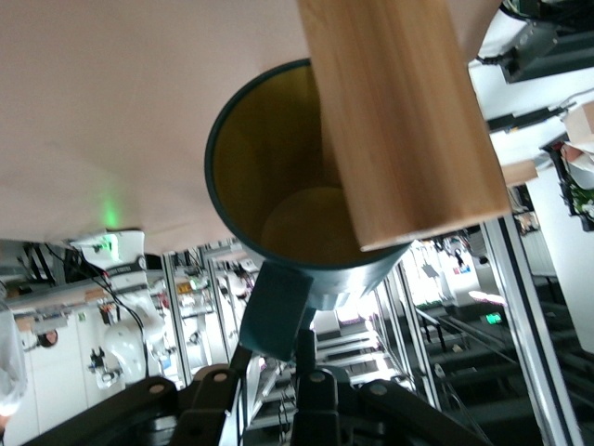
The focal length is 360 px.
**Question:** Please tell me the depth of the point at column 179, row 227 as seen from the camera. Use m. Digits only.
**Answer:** 1.351

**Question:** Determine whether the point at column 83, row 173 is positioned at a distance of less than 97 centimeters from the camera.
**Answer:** yep

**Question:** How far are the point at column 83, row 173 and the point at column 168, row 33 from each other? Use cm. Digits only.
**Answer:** 41.6

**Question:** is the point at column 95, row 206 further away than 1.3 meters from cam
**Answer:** nope

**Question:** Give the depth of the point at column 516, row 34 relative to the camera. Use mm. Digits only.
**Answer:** 573

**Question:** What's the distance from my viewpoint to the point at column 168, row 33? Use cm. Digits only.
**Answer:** 39.5

